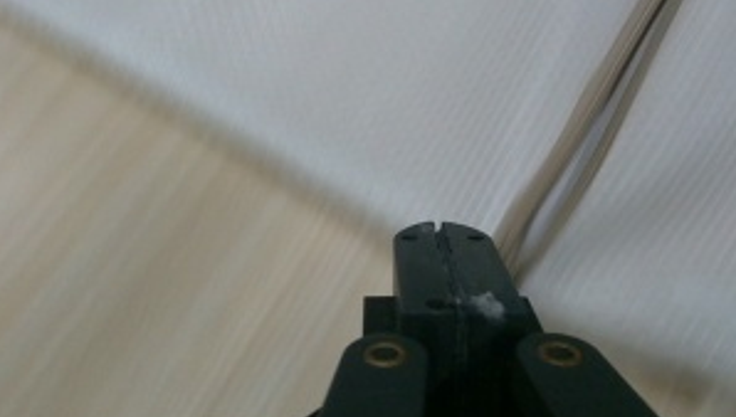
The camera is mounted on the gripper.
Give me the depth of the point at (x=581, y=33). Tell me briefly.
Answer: About 18.0 cm from the camera.
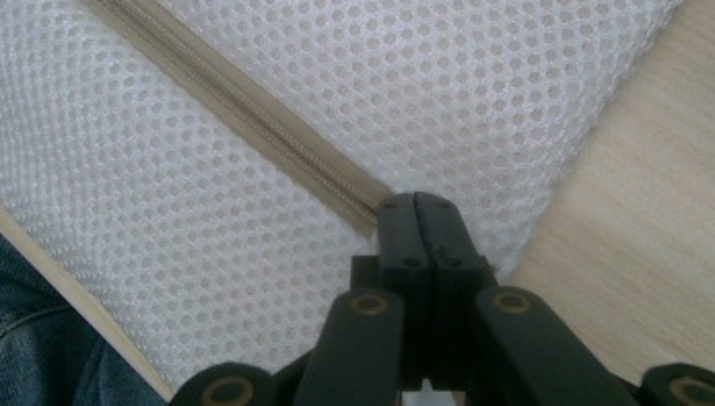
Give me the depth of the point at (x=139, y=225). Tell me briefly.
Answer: About 12.1 cm from the camera.
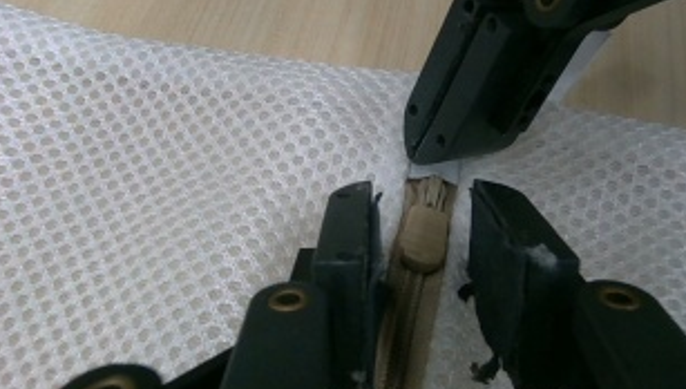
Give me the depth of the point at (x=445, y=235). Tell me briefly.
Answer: About 10.3 cm from the camera.
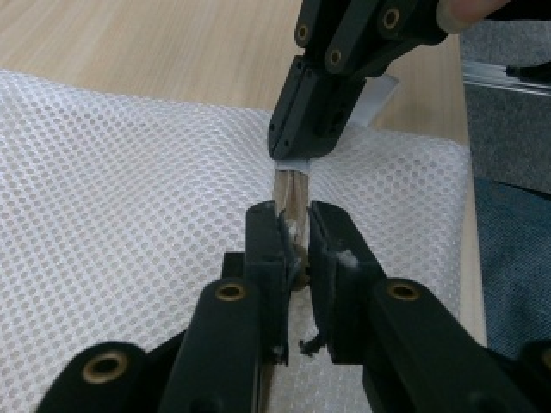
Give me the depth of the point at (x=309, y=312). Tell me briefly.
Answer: About 11.2 cm from the camera.
